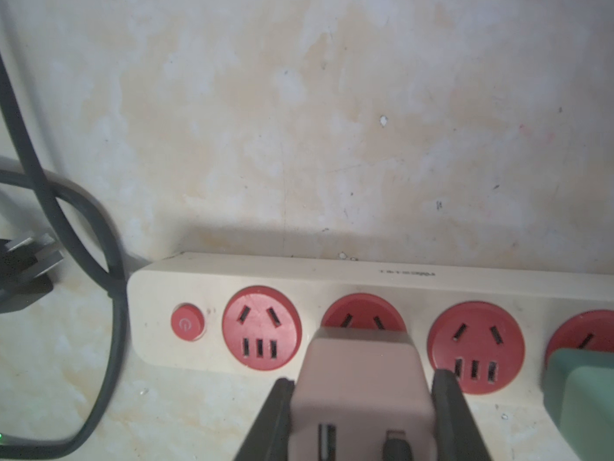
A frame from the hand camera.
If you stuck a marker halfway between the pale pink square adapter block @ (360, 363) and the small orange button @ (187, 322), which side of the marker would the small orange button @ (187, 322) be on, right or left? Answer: left
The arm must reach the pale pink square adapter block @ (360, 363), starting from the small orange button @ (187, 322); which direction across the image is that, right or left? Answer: right
